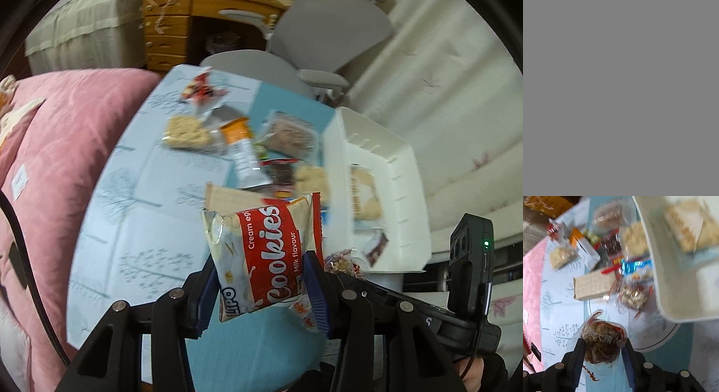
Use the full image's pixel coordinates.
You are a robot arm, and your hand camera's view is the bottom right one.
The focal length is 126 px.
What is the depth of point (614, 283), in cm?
23.1
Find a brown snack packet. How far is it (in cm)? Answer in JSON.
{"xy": [603, 344], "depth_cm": 11.9}
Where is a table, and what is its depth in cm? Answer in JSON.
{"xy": [559, 319], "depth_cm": 34.5}
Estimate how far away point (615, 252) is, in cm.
23.2
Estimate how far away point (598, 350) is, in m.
0.119
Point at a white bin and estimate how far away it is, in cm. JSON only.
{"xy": [694, 295], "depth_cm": 15.9}
